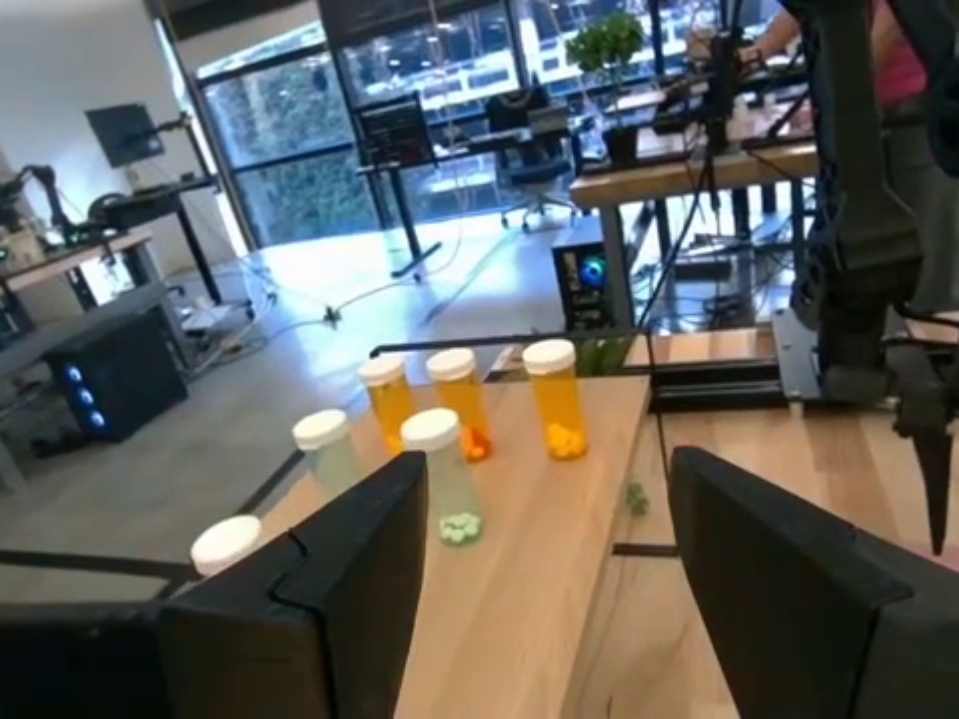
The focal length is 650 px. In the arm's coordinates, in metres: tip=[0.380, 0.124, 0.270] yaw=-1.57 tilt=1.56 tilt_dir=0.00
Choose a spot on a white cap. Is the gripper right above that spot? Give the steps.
White cap: pixel (550, 356)
Spot straight below the gripper: below the picture
Error right in the picture ≈ 0.008 m
Error up in the picture ≈ 0.213 m
Picture right, in the arm's axes = (cos(yaw), sin(yaw)) = (cos(-1.57), sin(-1.57)) = (0.001, -1.000)
Picture up, in the arm's axes = (-sin(yaw), cos(yaw)) = (1.000, 0.001)
Move = error right × picture right + error up × picture up = 0.008 × (0.001, -1.000) + 0.213 × (1.000, 0.001) = (0.213, -0.008) m
Goal = tip + move = (0.380, 0.124) + (0.213, -0.008) = (0.593, 0.116) m
Length of the move = √(0.213² + (-0.008)²) = 0.213 m
Lined up (within 0.02 m)? 0.213 ≥ 0.02, so no
